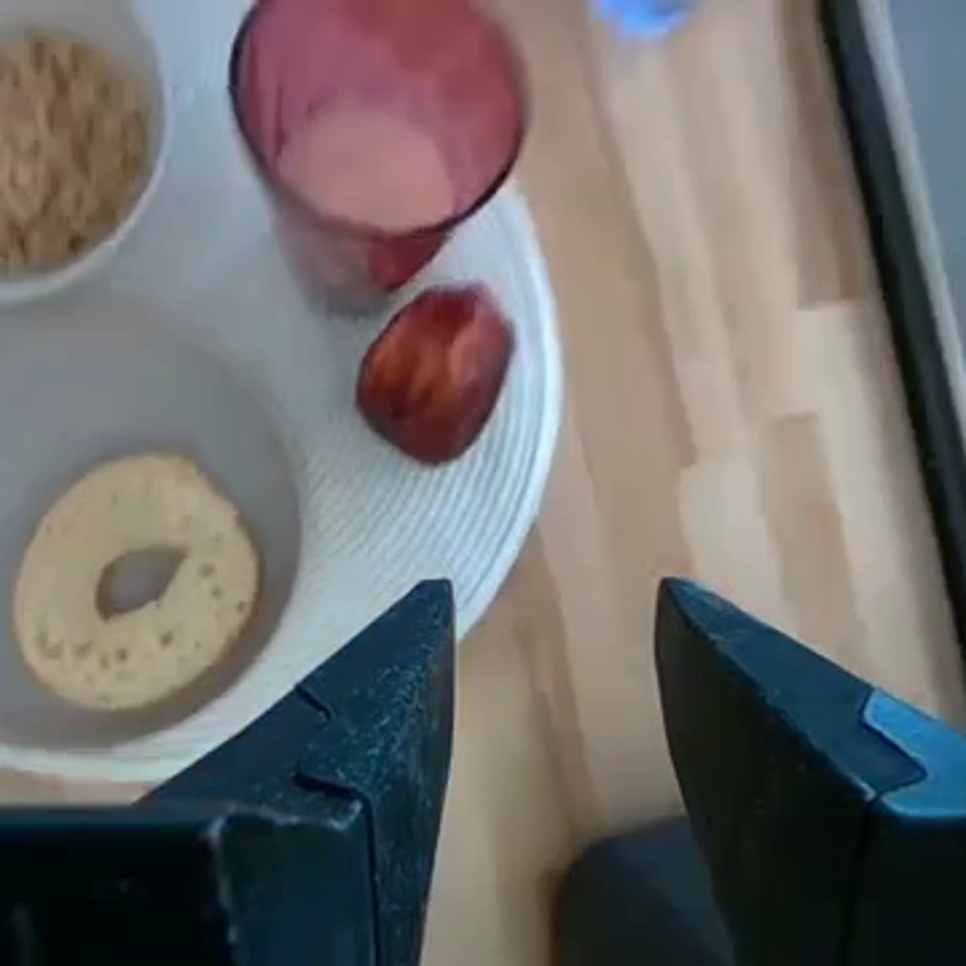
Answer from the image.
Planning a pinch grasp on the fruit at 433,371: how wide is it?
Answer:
Probably around 5.5 centimetres.
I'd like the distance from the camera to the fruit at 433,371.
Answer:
Maybe 35.5 centimetres.
